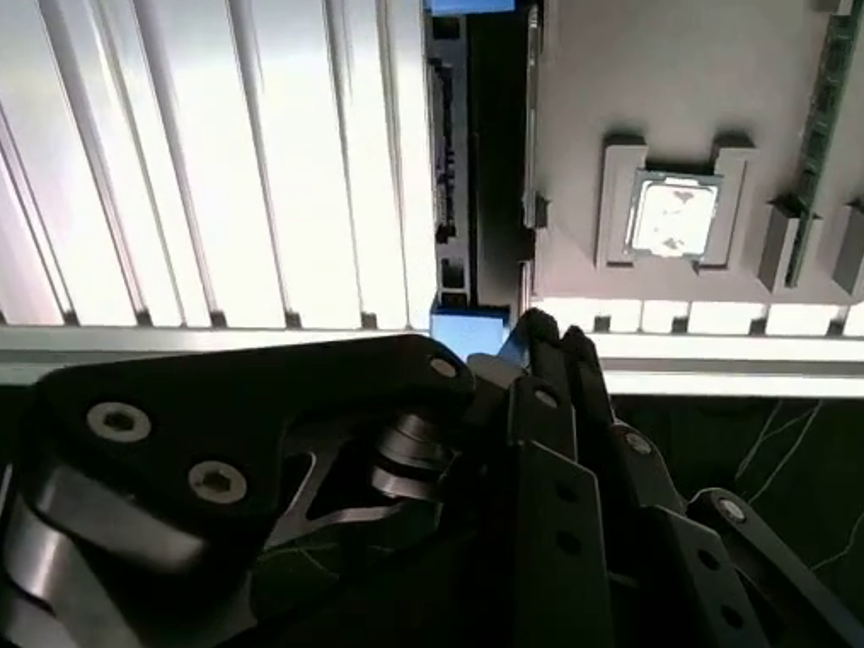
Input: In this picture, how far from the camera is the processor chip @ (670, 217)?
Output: 29.3 centimeters
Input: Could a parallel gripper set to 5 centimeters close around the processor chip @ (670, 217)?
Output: Yes
